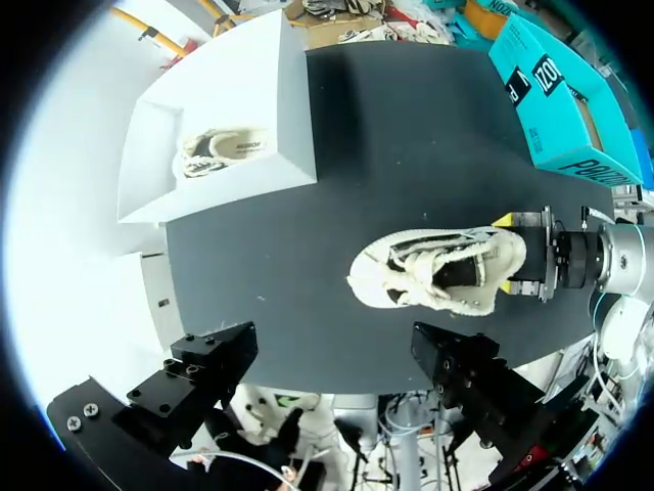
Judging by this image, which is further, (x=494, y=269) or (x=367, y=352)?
(x=367, y=352)

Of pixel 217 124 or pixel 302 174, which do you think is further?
pixel 217 124

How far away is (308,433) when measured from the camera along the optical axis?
1247 millimetres

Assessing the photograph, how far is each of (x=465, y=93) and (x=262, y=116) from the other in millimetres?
373

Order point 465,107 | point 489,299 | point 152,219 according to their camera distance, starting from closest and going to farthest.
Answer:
point 489,299 < point 465,107 < point 152,219

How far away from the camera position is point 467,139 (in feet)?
0.869

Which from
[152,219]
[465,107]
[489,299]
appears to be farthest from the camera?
[152,219]

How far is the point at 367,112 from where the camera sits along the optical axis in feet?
0.955

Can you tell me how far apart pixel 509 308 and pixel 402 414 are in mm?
942

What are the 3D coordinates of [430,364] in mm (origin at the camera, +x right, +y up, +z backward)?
(43, -50, -79)

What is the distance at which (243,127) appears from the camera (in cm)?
29.2

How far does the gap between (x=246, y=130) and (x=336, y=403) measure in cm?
109.5

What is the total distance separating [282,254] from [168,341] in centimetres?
86.0

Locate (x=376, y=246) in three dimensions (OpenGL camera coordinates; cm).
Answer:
(5.8, 0.7, -28.3)

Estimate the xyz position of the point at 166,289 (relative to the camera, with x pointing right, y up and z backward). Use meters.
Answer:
(-0.754, -0.175, -0.750)

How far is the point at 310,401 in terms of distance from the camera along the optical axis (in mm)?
1163

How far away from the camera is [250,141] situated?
305mm

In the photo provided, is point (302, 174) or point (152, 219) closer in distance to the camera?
point (302, 174)

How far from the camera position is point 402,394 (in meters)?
0.904

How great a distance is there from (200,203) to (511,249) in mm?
500

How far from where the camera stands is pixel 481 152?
0.262m

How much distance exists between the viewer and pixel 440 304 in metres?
0.218

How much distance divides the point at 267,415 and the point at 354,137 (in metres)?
1.797
